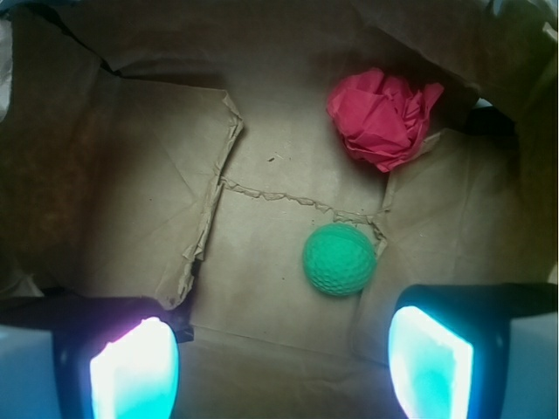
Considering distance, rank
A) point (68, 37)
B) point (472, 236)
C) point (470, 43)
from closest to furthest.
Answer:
1. point (470, 43)
2. point (68, 37)
3. point (472, 236)

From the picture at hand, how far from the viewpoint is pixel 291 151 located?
0.188 meters

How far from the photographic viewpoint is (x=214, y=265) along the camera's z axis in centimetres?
18.3

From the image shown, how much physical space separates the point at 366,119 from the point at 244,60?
0.093 m

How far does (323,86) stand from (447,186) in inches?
3.90

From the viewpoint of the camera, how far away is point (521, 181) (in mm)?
142

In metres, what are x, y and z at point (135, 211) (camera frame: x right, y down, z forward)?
(-0.086, -0.001, 0.189)

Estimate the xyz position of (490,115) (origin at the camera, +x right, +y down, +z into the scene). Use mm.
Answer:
(132, -58, 159)

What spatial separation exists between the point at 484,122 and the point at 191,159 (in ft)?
0.596

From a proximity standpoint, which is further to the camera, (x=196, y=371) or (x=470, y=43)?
(x=196, y=371)

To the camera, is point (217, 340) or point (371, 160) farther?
point (217, 340)

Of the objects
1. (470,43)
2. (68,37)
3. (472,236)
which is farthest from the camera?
(472,236)

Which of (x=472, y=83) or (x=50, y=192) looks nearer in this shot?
(x=472, y=83)

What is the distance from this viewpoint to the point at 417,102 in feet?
0.447

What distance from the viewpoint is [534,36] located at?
0.083 m

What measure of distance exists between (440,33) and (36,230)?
238 millimetres

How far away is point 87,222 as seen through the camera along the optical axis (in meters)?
0.190

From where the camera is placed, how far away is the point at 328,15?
0.145m

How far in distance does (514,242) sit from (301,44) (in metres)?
0.165

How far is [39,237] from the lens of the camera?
0.547ft

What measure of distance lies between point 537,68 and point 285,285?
158 millimetres

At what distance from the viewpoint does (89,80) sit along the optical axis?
17.0 centimetres

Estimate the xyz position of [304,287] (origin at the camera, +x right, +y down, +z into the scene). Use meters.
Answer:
(0.024, 0.046, 0.180)
